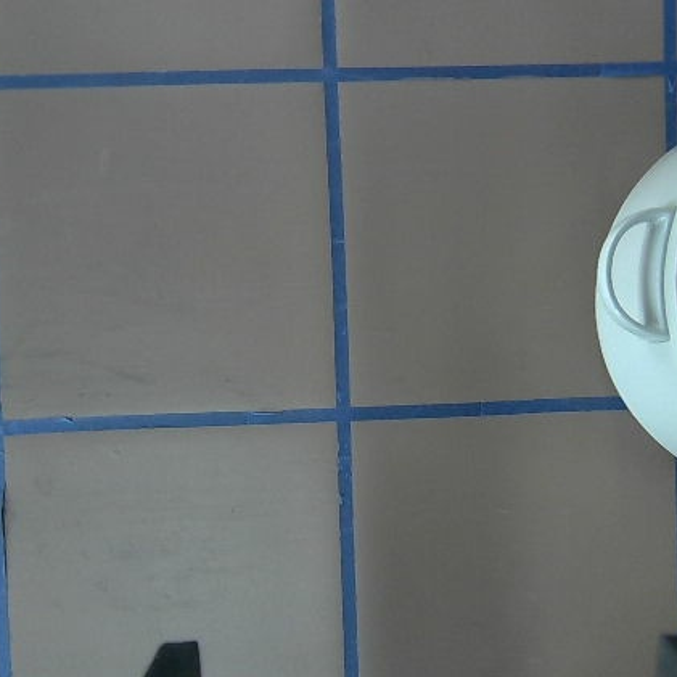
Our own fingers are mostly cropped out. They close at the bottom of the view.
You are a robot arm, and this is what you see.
1. Please give the horizontal and the vertical move that line up the jaws with the pot at <650, 388>.
6.2 in right, then 1.1 in up
2. Would moving the gripper 6 in in its pointing direction leave it still before the pot at <650, 388>? Answer yes or no.
yes
